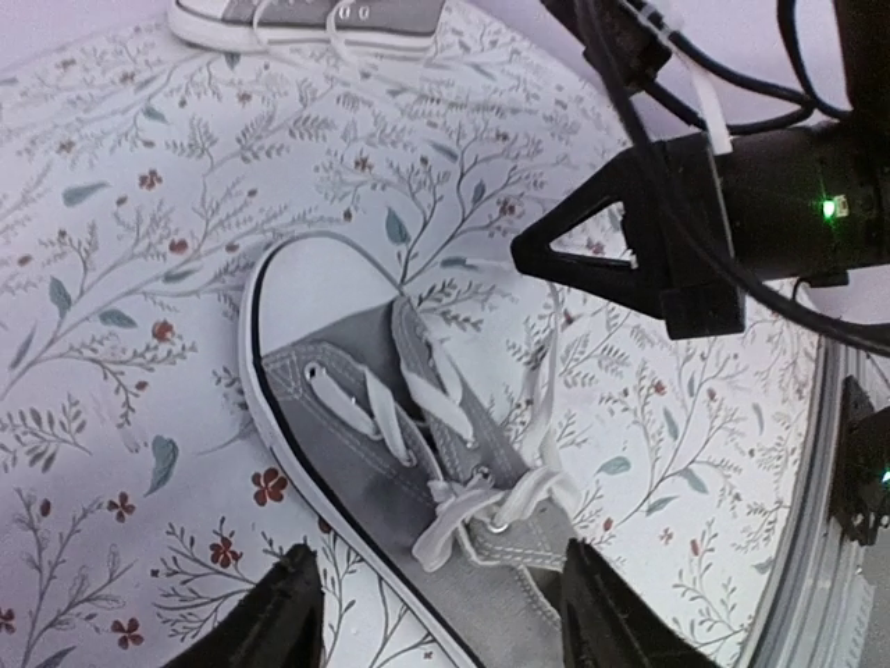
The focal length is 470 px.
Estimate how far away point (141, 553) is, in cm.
15.6
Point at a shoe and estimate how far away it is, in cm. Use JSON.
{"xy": [366, 411], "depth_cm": 17.8}
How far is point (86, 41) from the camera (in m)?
0.29
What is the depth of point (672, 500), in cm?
25.3
